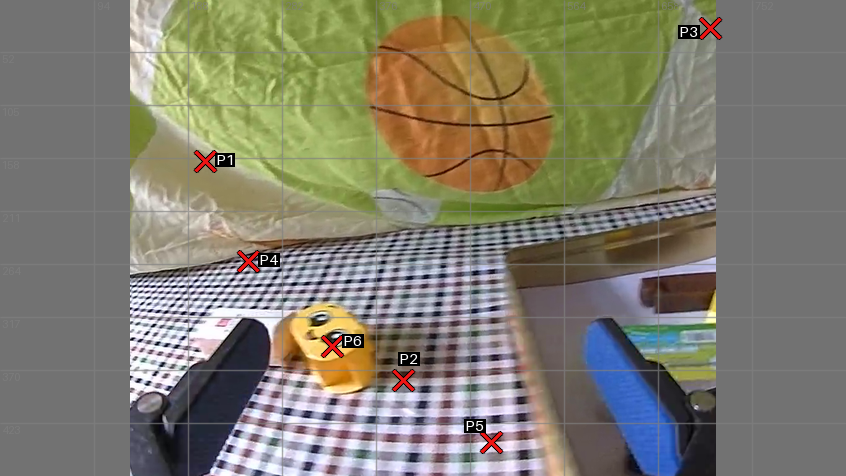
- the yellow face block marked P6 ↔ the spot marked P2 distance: 1.9 in
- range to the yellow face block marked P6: 8.6 in
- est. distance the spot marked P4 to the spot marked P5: 13.1 in
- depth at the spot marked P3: 10.1 in
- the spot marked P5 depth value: 6.9 in
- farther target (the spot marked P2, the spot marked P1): the spot marked P1
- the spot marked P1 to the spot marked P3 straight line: 21.6 in
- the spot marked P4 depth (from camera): 15.7 in
